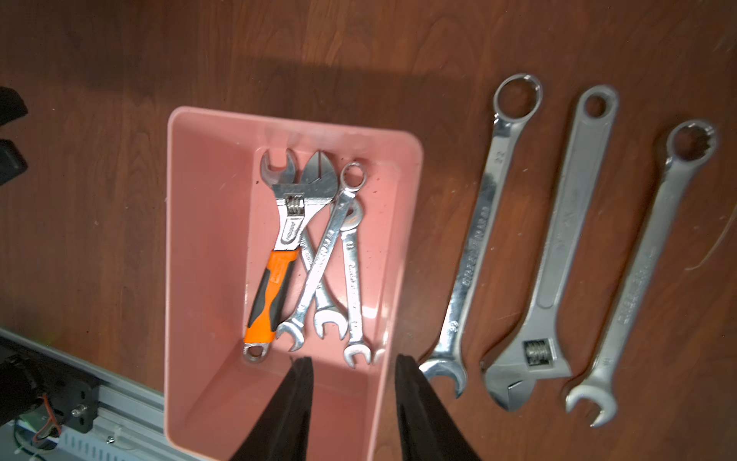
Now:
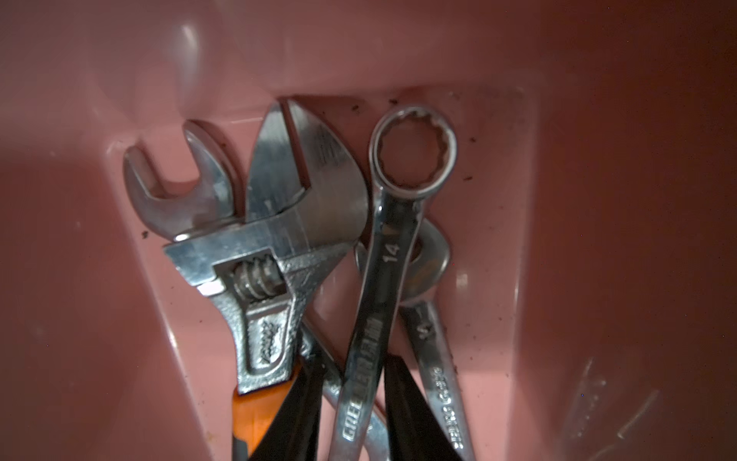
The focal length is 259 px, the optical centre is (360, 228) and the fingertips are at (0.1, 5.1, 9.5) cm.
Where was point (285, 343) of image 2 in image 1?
[296, 234]
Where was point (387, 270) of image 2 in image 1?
[339, 212]
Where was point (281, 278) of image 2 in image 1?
[304, 206]
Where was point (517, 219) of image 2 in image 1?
[390, 211]
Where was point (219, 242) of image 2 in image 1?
[289, 187]
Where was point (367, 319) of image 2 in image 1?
[328, 231]
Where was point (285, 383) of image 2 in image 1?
[291, 250]
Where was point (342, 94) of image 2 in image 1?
[338, 154]
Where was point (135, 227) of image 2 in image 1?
[255, 179]
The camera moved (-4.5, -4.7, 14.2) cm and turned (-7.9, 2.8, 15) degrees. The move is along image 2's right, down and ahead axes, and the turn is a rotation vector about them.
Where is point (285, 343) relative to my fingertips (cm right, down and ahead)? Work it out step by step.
Match in image 1: (296, 234)
Lens distortion: small
Without the rotation = (296, 234) rotated by (7.9, -2.8, -15) degrees = (282, 217)
Disparity in y = 217 - 343 = -126 px
Pixels from centre = 217 - 228 = -11 px
Depth = (focal length * move down - pixels from centre * move ahead) / disparity = (259 * (-4.7) - (-11) * 14.2) / (-126) = (-1217.3 - (-156.2)) / (-126) = -1061.1 / (-126) = 8.4 cm
Right of the camera: about -2.5 cm
Down from the camera: about 3.5 cm
Offset = (right, down, depth) - fingertips = (-2.5, 3.5, 8.4) - (0.1, 5.1, 9.5) = (-2.6, -1.6, -1.1) cm
If I closed now, would that point be between the fingertips? no
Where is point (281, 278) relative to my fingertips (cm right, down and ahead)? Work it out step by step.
Match in image 1: (304, 206)
Lens distortion: small, but non-square pixels can throw off triangulation
Depth by eye: about 8.2 cm
Right of the camera = (x - centre x) * depth / focal length = (281 - 360) * 8.2 / 259 = -2.5 cm
Down from the camera = (y - centre y) * depth / focal length = (278 - 228) * 8.2 / 259 = 1.6 cm
Offset = (right, down, depth) - fingertips = (-2.5, 1.6, 8.2) - (0.1, 5.1, 9.5) = (-2.6, -3.5, -1.3) cm
If I closed now, would that point be between the fingertips? no
